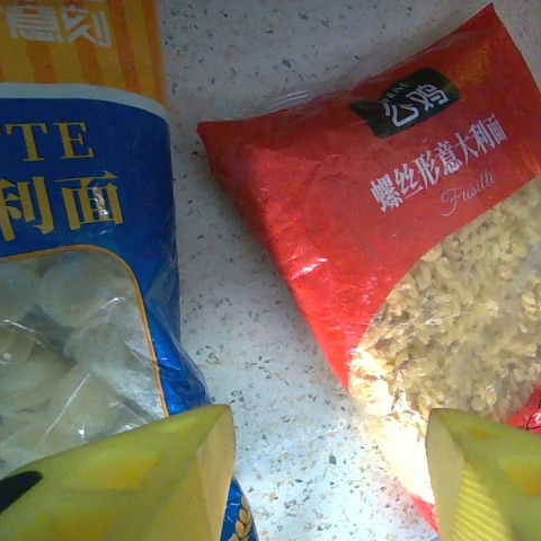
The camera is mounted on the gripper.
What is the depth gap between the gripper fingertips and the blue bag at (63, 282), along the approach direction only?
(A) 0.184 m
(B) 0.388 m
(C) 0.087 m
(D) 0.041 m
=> (D)
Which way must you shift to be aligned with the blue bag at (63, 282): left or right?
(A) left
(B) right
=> (A)
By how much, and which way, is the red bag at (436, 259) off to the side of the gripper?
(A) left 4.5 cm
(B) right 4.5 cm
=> (B)
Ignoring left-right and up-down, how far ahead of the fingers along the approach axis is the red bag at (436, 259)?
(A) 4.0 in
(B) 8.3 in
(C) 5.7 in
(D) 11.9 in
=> (A)
